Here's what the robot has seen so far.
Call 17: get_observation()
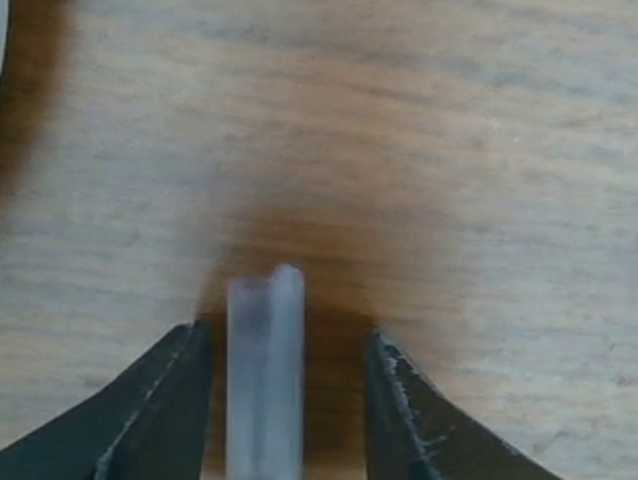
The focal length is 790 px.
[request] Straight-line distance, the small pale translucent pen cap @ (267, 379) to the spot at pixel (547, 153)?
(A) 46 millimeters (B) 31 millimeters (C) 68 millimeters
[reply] C
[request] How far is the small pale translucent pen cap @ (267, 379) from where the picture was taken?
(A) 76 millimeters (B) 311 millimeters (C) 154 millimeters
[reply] C
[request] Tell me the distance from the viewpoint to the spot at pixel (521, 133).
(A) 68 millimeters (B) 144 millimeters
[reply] B
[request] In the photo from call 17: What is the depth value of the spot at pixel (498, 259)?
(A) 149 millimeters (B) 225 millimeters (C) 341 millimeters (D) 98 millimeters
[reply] A
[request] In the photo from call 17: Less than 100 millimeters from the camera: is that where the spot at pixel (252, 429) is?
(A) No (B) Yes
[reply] A
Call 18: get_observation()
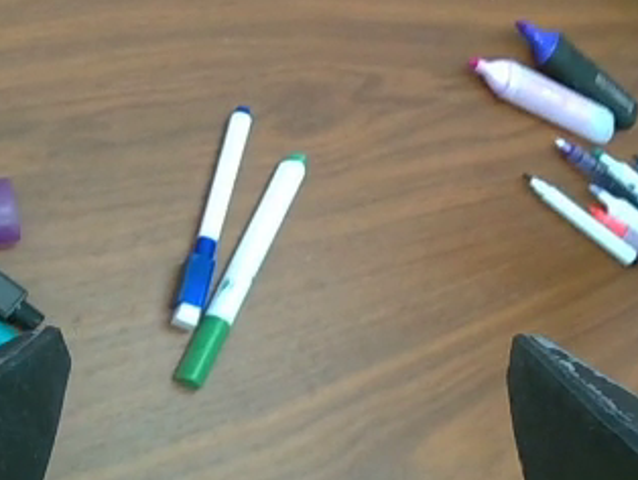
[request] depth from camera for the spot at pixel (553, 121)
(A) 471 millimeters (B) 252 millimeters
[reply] A
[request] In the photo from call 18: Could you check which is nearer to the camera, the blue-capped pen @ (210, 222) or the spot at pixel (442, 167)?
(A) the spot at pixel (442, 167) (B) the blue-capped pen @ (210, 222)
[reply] B
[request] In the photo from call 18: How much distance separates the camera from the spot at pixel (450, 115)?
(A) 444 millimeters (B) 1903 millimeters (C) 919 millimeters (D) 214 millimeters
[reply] A
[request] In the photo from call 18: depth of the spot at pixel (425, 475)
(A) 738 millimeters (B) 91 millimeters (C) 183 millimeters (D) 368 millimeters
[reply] D
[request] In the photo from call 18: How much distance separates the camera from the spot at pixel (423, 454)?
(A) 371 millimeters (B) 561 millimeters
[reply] A
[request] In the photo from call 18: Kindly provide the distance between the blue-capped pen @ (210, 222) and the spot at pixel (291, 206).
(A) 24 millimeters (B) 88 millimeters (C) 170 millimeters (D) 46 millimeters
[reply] D
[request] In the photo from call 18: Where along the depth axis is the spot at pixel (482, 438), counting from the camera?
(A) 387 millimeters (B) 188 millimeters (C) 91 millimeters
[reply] A
